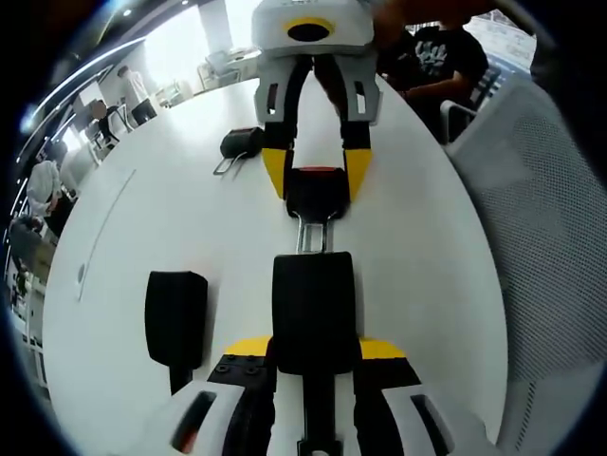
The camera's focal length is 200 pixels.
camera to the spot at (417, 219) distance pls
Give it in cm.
16.4 centimetres
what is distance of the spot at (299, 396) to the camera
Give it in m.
0.104 metres
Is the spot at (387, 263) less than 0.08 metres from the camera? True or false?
False
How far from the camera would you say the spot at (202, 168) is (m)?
0.225 metres
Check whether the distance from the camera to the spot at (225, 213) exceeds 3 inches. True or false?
True
